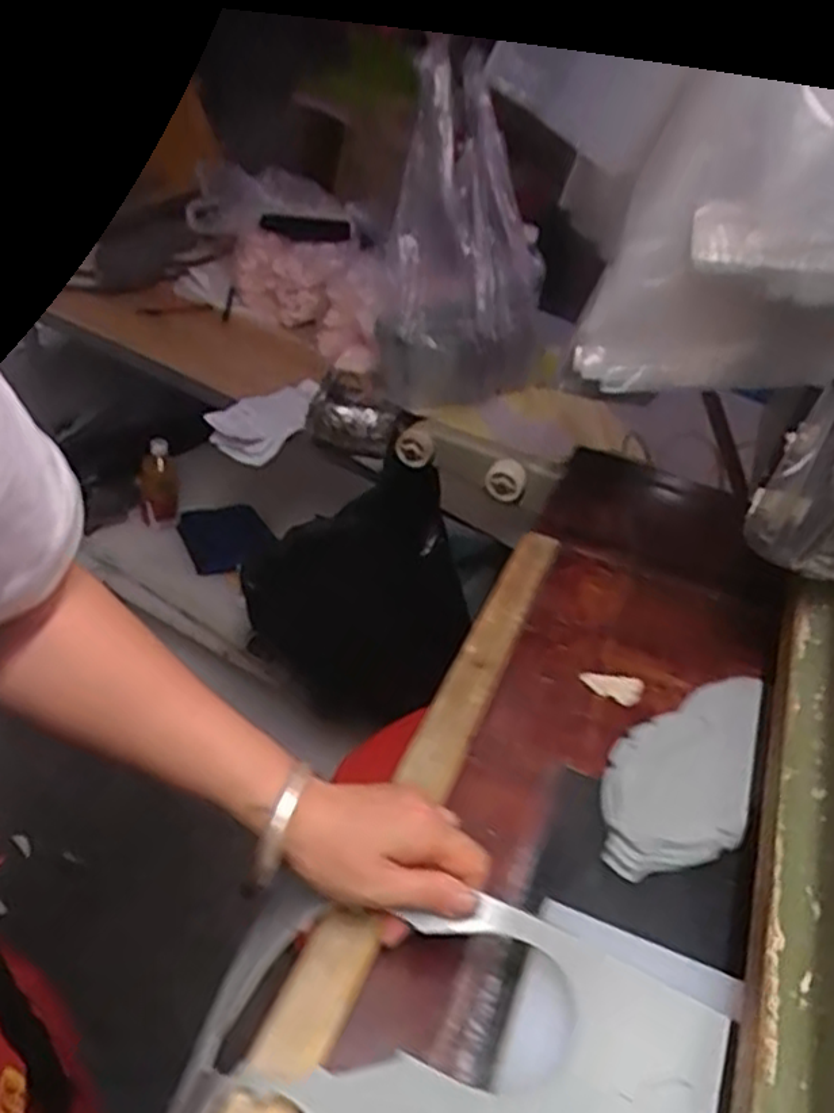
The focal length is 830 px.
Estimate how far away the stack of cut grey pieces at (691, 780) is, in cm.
57.2
